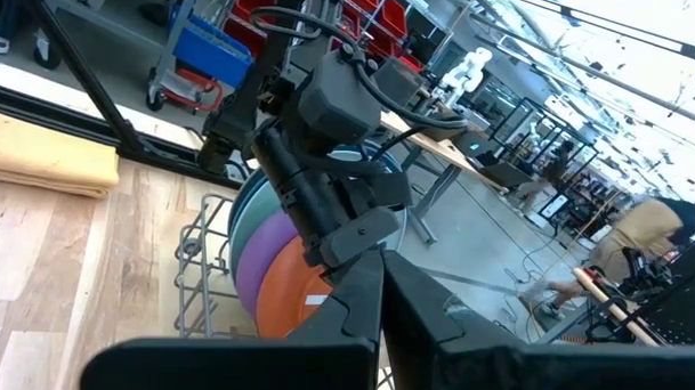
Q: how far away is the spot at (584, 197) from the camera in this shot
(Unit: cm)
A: Looks like 485.0 centimetres.
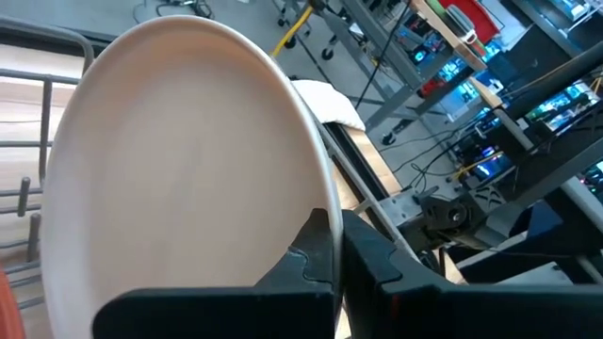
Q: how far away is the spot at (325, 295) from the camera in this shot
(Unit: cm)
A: Looks like 3.5 centimetres.
